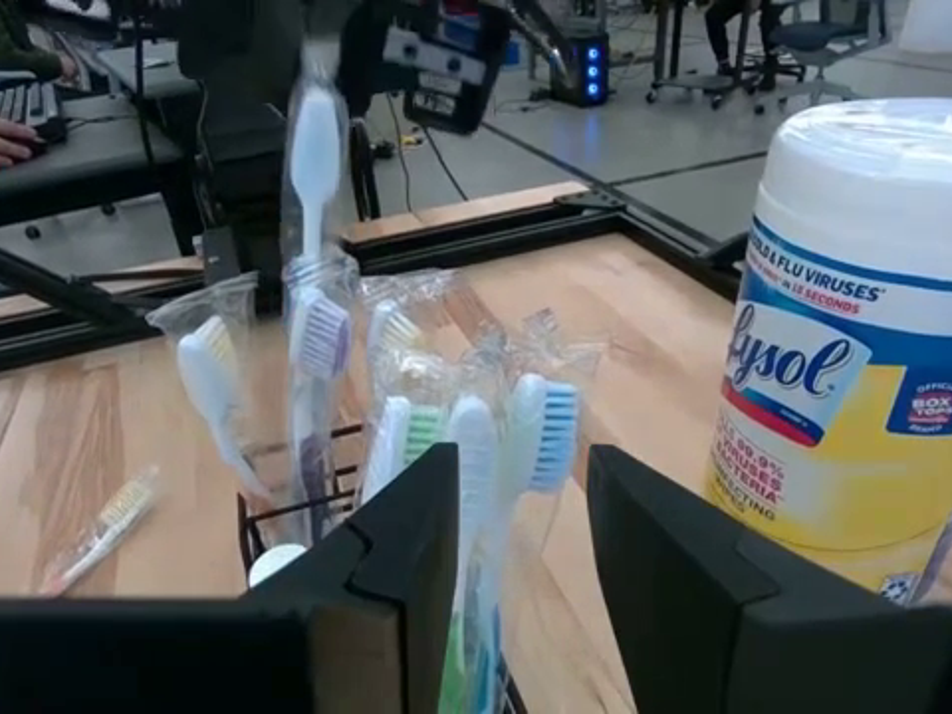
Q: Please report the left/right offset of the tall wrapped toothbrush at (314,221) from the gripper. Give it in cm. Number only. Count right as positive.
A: -5.6
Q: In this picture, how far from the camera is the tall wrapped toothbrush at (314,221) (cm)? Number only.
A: 20.0
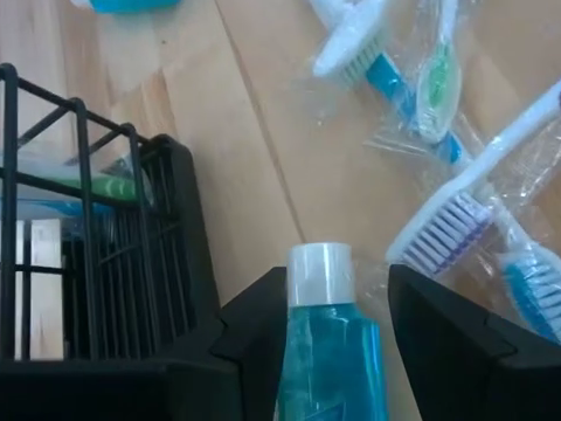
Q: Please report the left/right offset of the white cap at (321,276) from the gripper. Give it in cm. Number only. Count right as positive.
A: -0.6
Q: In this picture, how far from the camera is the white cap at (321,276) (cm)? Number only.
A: 10.7
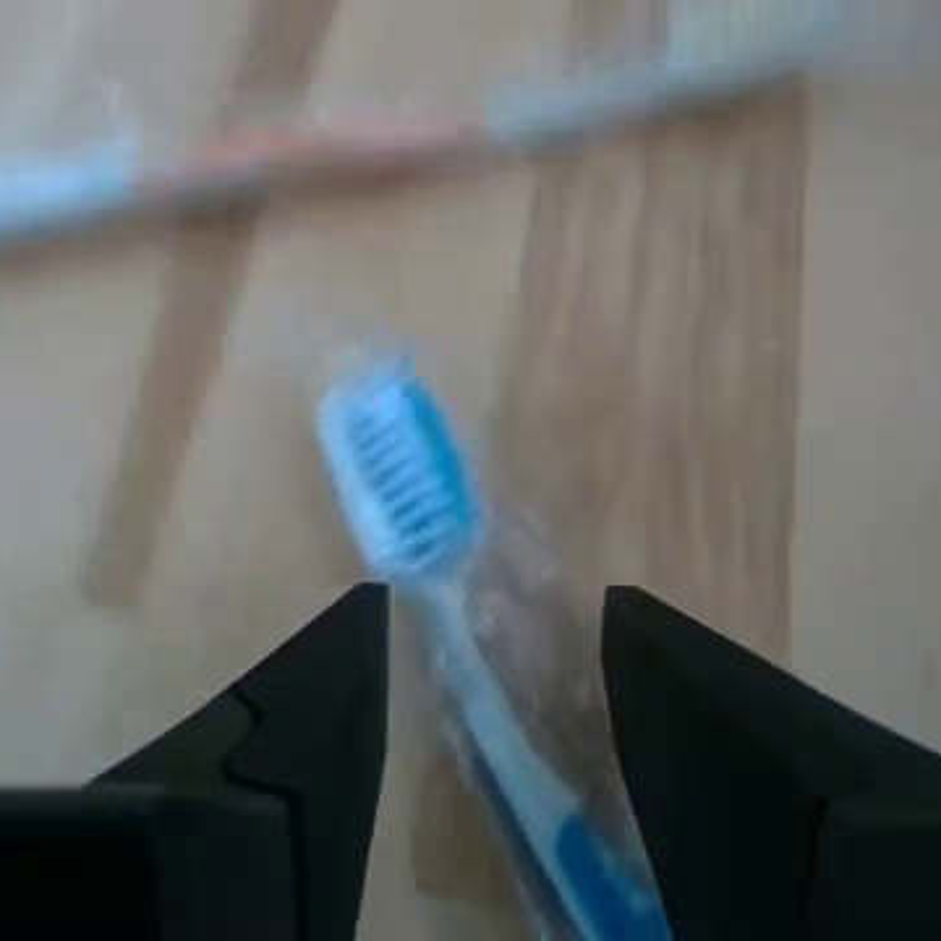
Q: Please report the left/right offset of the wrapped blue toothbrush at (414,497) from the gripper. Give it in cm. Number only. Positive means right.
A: -1.1
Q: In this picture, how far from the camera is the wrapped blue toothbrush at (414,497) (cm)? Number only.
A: 11.6
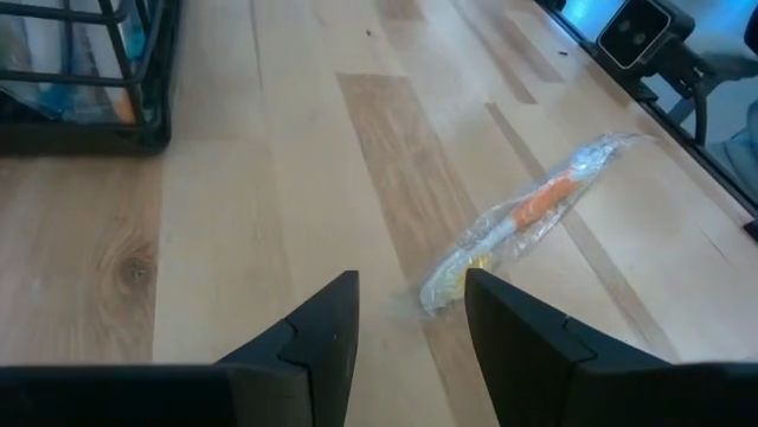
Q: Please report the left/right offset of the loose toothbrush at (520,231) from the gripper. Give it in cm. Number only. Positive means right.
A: 5.5
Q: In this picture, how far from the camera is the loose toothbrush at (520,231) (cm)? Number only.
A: 18.0
